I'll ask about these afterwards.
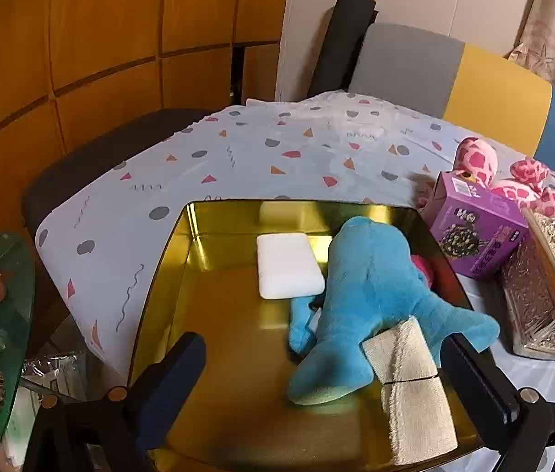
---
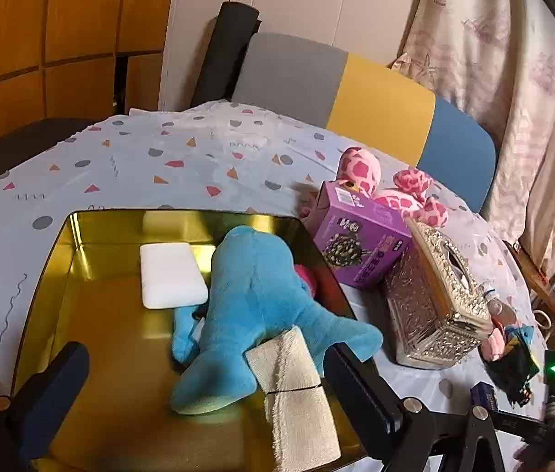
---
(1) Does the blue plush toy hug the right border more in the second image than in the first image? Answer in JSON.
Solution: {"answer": "no"}
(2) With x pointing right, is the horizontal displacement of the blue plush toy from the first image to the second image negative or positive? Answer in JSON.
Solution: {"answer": "negative"}
